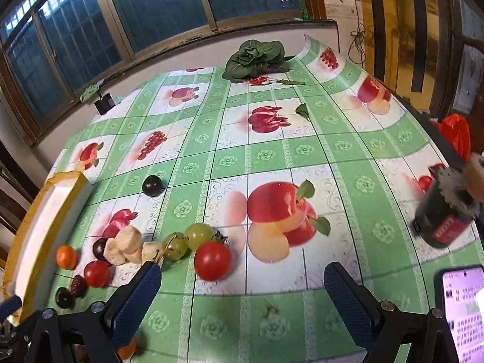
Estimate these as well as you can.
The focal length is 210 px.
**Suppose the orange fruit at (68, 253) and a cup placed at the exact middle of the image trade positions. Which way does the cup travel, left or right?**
Left

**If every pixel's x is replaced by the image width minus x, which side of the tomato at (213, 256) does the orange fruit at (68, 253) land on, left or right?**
Right

